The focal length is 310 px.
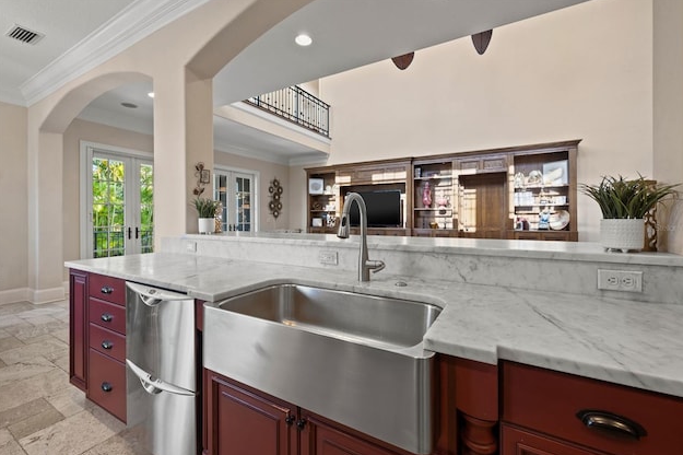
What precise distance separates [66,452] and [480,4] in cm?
380

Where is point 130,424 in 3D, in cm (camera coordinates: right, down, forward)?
(-109, 102, 164)

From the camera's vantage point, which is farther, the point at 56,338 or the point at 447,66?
the point at 447,66

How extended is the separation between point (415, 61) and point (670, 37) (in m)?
5.94

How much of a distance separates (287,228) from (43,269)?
4.70 metres

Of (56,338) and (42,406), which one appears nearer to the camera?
(42,406)

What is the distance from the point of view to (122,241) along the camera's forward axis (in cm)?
515

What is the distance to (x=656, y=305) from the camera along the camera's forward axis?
1.06m

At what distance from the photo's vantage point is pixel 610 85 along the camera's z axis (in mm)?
4798

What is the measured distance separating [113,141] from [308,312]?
5.20 m

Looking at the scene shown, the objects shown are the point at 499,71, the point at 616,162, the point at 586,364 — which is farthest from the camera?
the point at 499,71

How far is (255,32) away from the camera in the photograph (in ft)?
7.80

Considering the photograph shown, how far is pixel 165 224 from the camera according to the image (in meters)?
2.72

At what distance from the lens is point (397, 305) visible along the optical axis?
1297 mm

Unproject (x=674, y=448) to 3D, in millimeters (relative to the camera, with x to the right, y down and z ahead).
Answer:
(655, 435, 610)

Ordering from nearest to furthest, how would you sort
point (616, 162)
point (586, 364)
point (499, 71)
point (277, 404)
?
point (586, 364) < point (277, 404) < point (616, 162) < point (499, 71)

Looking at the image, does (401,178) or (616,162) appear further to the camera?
(401,178)

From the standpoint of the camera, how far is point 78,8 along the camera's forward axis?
8.64ft

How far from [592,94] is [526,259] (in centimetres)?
531

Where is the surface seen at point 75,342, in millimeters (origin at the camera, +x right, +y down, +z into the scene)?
(-1744, 758, 2077)

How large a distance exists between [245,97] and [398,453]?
4307 mm

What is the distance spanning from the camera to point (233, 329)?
43.8 inches

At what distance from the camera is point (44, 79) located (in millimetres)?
3851
